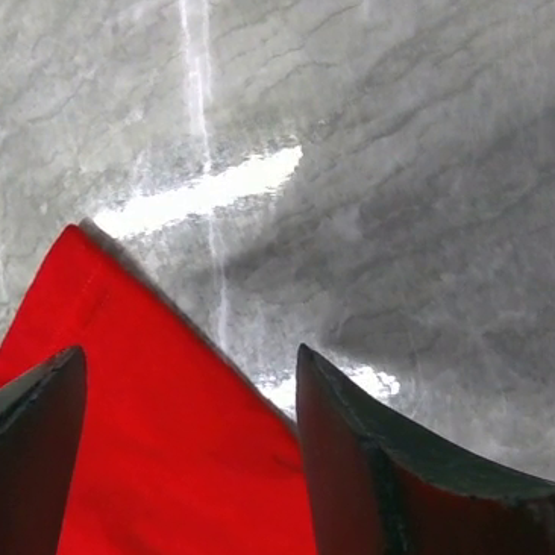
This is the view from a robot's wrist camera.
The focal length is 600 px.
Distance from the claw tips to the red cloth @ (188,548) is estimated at 84 millimetres.
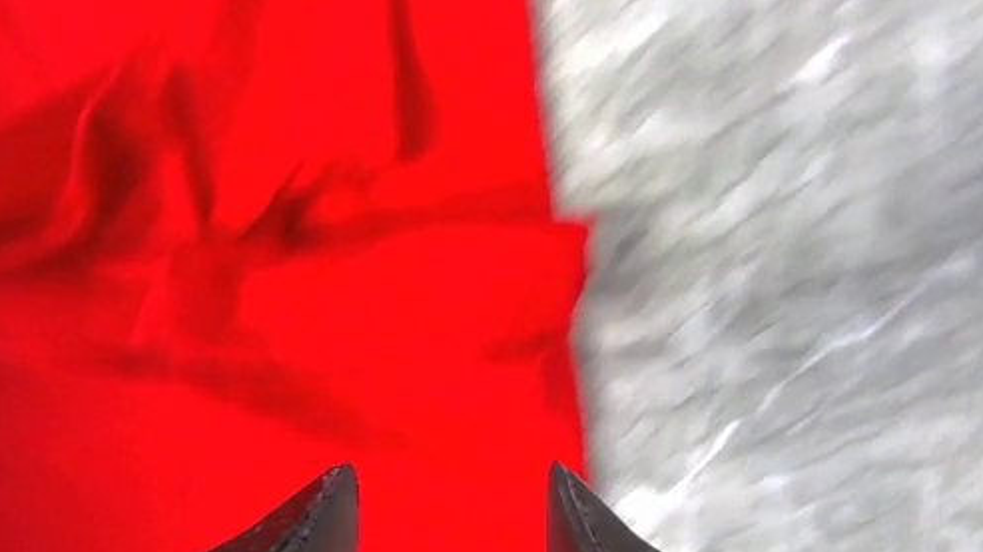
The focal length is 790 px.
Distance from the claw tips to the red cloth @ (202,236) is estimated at 127 millimetres.
